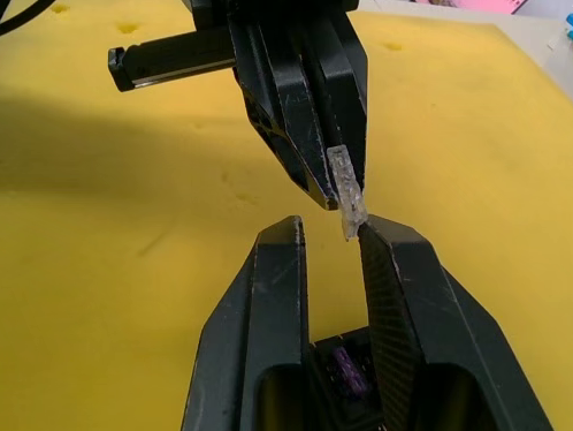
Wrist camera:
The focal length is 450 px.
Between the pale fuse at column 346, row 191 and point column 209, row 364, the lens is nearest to point column 209, row 364.
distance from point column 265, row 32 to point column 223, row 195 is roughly 14 centimetres
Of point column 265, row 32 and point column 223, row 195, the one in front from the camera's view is point column 265, row 32.
